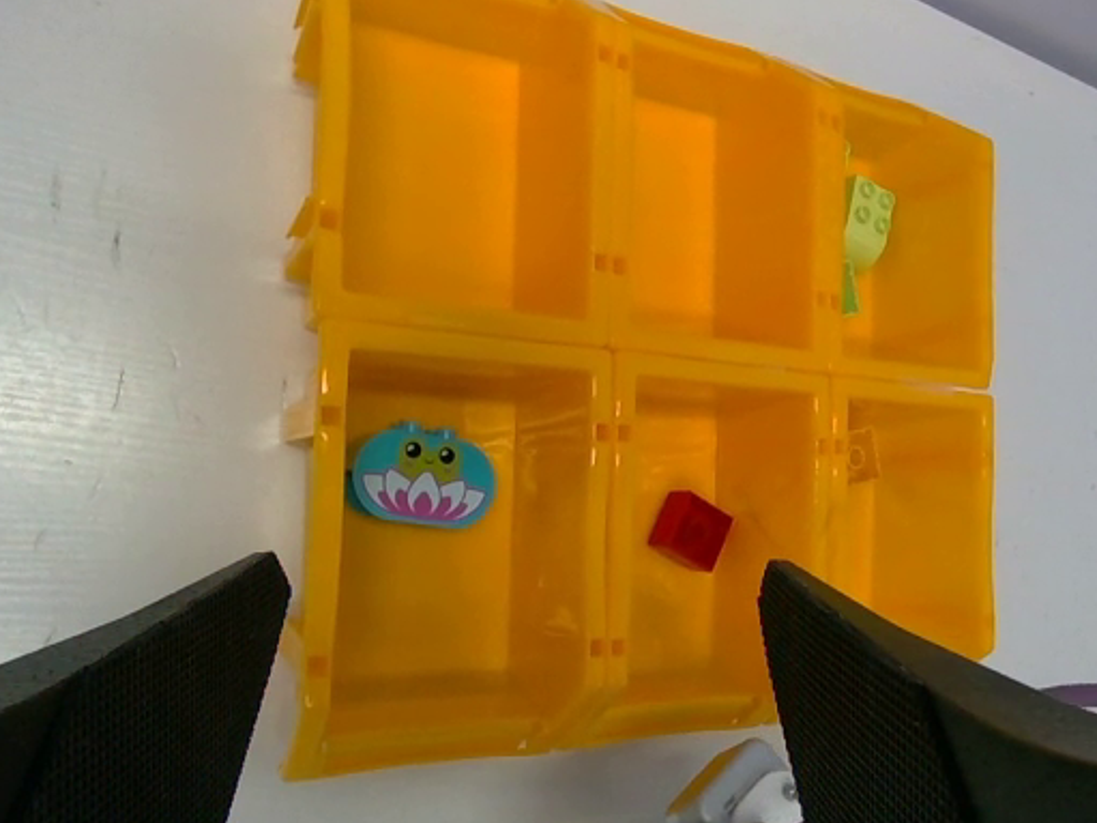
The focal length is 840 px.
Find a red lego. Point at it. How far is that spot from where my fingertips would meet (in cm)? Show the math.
Where the fingertips would meet: at (517, 569), depth ≈ 14.9 cm
Red lego: at (690, 533), depth ≈ 42.5 cm
Forward = object depth − fingertip depth = 42.5 − 14.9 = 27.6 cm
Right of the fingertips ≈ 7.6 cm
Down from the fingertips ≈ 1.5 cm
Total distance = √(forward² + right² + down²) = √(27.6² + 7.6² + 1.5²) = 28.7 cm
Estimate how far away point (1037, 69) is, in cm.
59.3
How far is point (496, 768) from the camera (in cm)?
40.4
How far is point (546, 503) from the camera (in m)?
0.373
